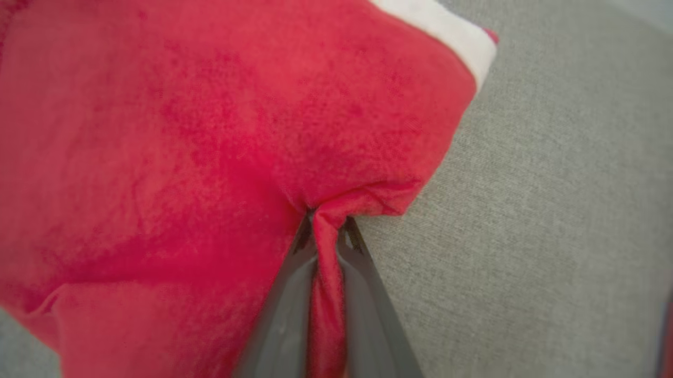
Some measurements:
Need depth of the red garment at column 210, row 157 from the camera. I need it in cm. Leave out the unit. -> 10.3
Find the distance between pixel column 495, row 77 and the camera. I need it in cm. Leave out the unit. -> 13.1
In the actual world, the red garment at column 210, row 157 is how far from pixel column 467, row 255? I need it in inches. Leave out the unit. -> 4.6
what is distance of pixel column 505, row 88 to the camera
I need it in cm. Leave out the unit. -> 13.0
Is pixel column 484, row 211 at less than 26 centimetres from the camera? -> Yes
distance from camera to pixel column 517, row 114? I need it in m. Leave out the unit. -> 0.128
